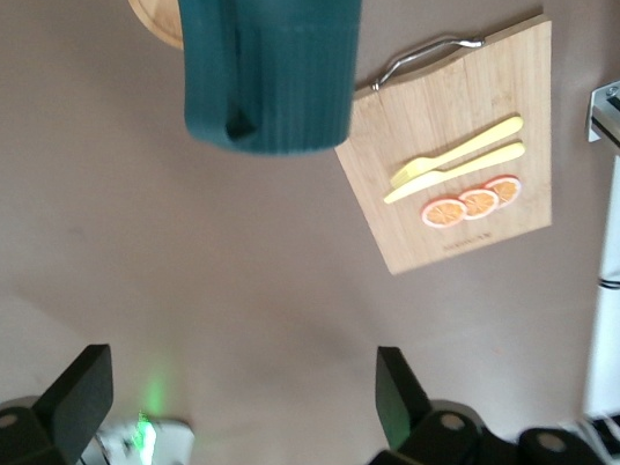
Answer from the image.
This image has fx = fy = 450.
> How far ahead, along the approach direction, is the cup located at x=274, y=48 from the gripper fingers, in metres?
0.021 m.
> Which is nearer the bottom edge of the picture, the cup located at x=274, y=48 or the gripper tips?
The gripper tips.
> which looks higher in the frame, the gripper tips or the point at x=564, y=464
The gripper tips.
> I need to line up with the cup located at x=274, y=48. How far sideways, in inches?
0.4 in to the right.
